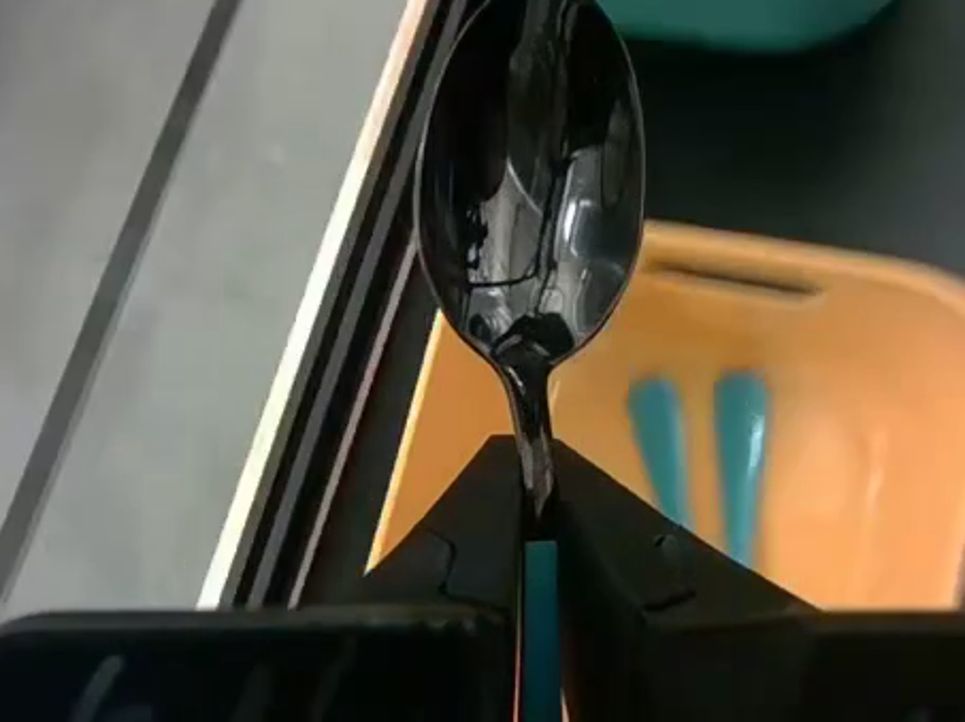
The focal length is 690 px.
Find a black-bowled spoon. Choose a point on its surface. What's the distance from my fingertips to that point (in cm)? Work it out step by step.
Where the fingertips would meet: at (528, 465), depth ≈ 11.0 cm
Black-bowled spoon: at (535, 169), depth ≈ 9.4 cm
Forward = object depth - fingertip depth = 9.4 - 11.0 = -1.6 cm
Right of the fingertips ≈ 0.0 cm
Down from the fingertips ≈ -4.3 cm
Straight-line distance = √(forward² + right² + down²) = √((-1.6)² + 0.0² + (-4.3)²) = 4.6 cm
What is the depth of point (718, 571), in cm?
6.4
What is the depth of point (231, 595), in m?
0.268
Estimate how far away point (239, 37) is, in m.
1.485
